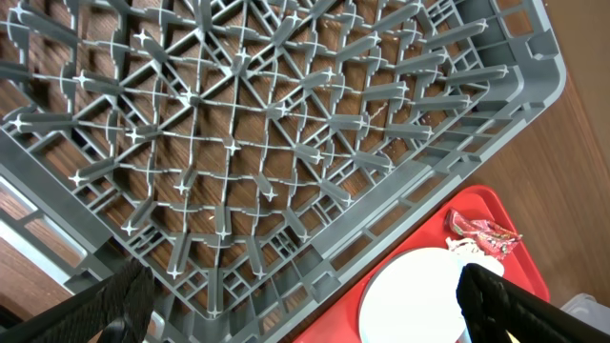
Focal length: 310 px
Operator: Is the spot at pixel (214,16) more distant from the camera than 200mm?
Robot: yes
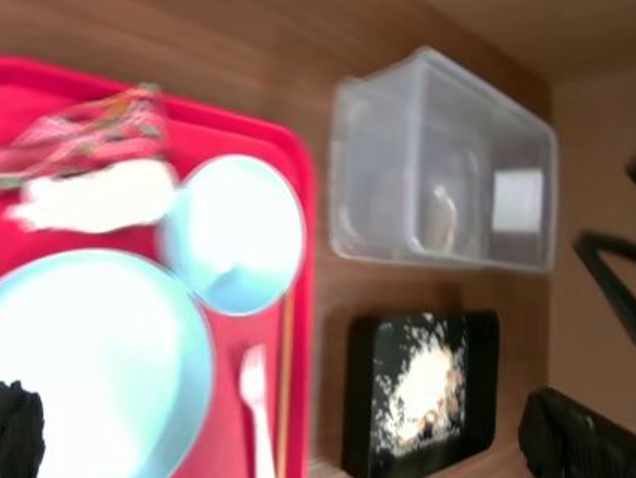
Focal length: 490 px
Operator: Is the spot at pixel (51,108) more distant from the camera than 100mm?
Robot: yes
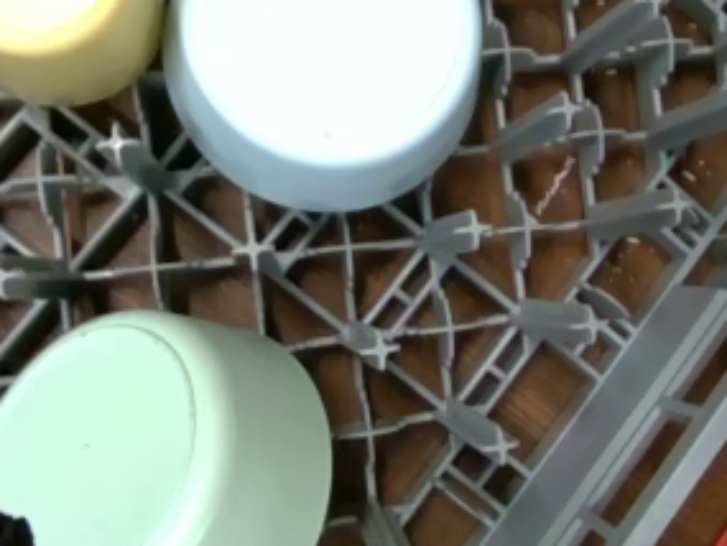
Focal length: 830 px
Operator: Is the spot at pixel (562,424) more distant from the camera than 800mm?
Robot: no
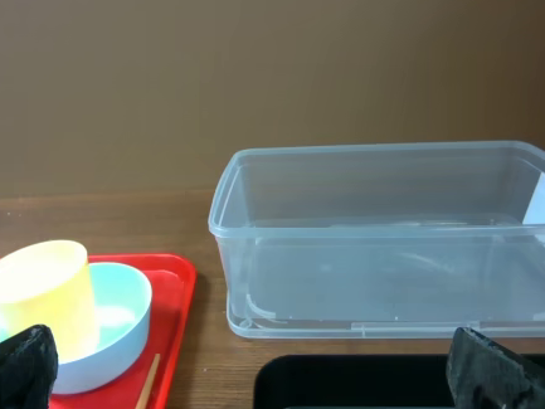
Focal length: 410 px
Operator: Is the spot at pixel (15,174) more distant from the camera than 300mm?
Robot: yes
